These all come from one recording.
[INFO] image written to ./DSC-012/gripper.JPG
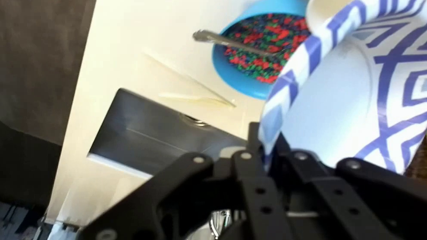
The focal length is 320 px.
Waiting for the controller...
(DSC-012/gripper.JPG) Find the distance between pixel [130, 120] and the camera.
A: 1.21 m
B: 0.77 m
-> A
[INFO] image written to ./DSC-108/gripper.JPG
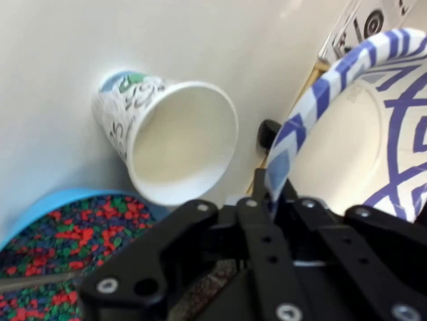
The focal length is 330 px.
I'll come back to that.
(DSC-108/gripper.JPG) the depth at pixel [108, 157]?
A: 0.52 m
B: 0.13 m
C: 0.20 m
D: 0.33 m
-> D
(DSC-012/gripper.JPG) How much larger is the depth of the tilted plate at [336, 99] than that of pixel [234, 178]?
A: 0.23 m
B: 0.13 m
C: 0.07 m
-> C
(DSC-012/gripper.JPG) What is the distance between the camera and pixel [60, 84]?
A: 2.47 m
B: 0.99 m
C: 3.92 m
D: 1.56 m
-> A
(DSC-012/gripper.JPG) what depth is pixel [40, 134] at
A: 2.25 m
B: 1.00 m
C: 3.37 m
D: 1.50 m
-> C
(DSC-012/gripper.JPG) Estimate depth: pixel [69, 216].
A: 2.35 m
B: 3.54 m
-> A
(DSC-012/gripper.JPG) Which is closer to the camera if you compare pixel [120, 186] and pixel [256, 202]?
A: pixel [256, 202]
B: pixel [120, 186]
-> A
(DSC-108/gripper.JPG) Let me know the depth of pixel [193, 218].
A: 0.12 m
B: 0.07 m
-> A
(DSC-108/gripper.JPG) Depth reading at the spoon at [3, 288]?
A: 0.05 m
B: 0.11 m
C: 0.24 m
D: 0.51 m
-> C
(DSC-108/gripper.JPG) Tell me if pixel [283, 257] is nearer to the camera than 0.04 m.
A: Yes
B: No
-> B
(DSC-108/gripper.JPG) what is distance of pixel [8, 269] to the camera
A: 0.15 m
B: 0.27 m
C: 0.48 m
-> B
